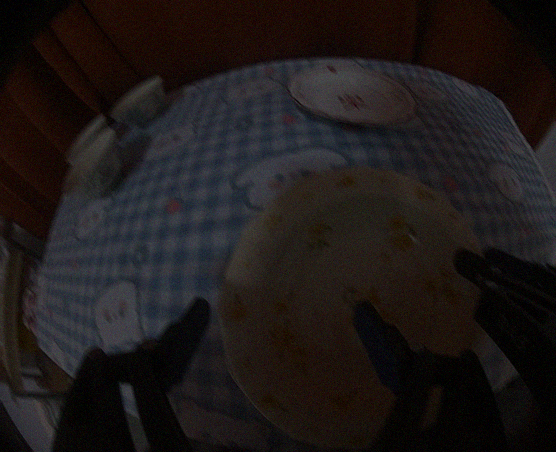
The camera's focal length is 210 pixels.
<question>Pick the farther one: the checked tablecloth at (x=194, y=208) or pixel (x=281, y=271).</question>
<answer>checked tablecloth at (x=194, y=208)</answer>
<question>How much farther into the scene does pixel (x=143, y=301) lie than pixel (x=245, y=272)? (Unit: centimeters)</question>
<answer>4.8</answer>
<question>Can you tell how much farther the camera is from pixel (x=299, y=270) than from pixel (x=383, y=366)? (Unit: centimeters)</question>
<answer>8.2</answer>
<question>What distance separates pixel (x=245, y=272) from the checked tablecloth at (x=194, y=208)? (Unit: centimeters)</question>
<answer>11.9</answer>
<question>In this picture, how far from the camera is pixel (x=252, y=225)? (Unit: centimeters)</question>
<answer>15.0</answer>
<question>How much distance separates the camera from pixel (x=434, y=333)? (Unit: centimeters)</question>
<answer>12.2</answer>
